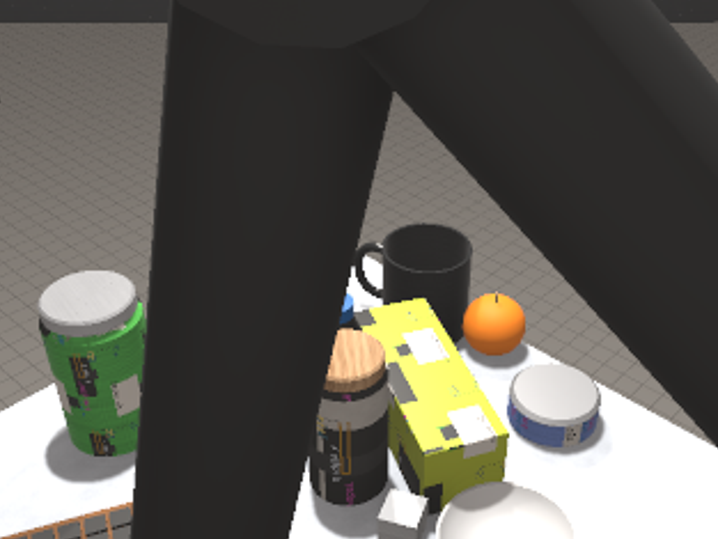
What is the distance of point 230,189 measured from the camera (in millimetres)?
264

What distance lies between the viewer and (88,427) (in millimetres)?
796

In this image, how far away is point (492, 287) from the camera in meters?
2.502

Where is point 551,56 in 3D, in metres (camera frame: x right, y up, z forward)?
(0.046, 0.050, 0.213)

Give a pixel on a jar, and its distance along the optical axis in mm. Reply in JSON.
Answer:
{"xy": [352, 423], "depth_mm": 706}

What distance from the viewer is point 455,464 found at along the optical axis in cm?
72.9

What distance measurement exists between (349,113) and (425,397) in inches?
21.04

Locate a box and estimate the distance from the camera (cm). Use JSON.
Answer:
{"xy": [434, 407], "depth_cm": 75.5}

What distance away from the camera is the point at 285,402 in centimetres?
32.0

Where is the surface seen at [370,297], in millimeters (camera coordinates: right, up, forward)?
(14, -30, 1006)

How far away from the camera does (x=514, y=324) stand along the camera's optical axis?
888 millimetres

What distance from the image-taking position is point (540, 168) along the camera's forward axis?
225 mm

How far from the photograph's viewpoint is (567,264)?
0.798ft

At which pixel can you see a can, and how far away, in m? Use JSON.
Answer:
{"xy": [553, 404], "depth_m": 0.809}
